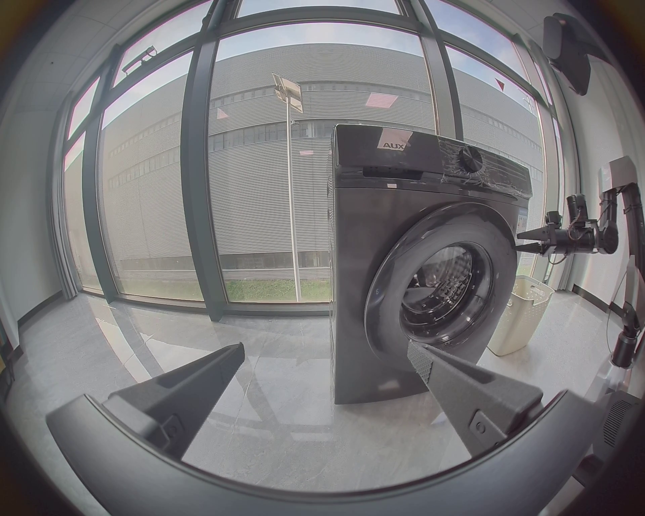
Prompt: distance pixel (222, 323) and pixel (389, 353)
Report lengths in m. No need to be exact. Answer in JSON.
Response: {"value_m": 1.03}

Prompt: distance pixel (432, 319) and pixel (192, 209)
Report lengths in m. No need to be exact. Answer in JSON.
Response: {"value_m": 1.20}

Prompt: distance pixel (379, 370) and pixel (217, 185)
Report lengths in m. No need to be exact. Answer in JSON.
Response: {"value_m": 1.19}

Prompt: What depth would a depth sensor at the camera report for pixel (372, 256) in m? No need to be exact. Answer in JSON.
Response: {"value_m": 0.34}

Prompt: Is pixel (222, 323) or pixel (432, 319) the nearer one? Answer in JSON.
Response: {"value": "pixel (432, 319)"}

